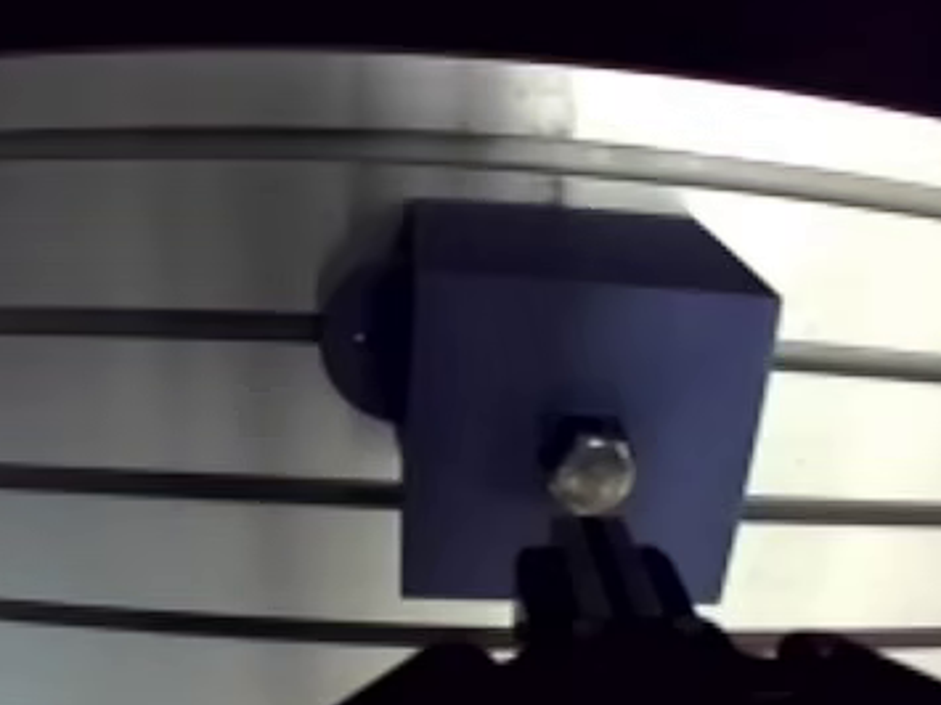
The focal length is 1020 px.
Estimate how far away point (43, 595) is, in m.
0.310
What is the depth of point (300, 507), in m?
0.296
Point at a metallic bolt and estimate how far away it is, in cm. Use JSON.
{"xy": [597, 470], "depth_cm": 19.9}
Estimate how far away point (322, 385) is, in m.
0.279
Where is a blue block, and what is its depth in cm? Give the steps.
Position in the image: (597, 314)
Endpoints: (407, 399), (759, 411)
Size in pixels = sqrt((759 - 407)^2 + (411 - 399)^2) = 352 px
True size: about 7.4 cm
Depth = focal length * true size / size in pixels = 1020 * 7.4 / 352 = 21.4 cm
